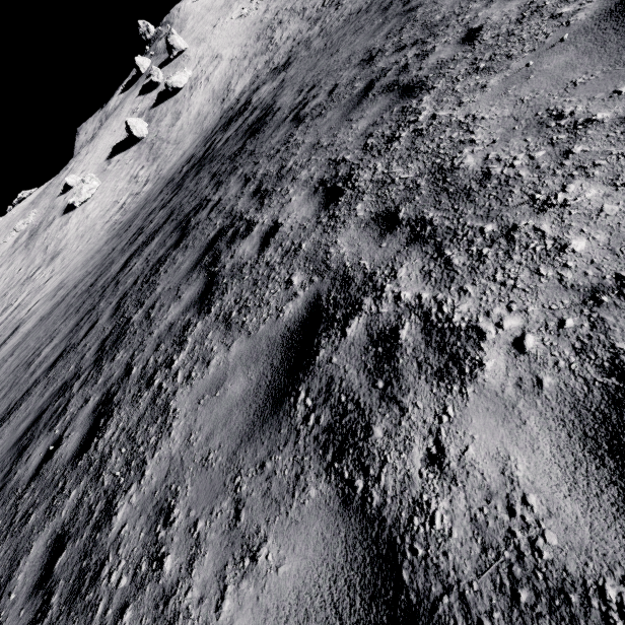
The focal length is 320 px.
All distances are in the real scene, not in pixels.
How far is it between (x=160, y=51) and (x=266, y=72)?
159ft

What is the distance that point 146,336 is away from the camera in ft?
16.2

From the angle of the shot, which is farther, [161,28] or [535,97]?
[161,28]

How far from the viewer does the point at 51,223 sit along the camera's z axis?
3428 centimetres

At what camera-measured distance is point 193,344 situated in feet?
12.4

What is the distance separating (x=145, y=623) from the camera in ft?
6.08

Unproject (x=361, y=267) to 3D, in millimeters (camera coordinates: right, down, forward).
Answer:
(419, -380, 2742)

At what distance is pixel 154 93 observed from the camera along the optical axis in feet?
136

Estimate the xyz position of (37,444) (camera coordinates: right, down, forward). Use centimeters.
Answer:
(-407, 196, 485)

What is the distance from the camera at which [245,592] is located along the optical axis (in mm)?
1627

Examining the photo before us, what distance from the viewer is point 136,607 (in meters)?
1.96

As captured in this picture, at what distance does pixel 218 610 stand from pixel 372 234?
9.08 ft

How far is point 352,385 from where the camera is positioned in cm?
203

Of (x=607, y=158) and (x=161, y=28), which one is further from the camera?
(x=161, y=28)

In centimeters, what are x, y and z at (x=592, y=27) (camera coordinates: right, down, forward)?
(257, -261, 296)

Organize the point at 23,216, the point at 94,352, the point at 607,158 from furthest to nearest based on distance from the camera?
1. the point at 23,216
2. the point at 94,352
3. the point at 607,158

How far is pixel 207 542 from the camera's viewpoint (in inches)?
76.6

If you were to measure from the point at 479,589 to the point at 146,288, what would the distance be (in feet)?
23.5

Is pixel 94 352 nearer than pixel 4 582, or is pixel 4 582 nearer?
pixel 4 582

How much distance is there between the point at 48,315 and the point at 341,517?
60.3 feet

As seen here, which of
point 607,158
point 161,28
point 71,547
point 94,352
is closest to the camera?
point 607,158

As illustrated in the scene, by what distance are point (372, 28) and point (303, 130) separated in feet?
19.0

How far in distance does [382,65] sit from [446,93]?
3.60 metres
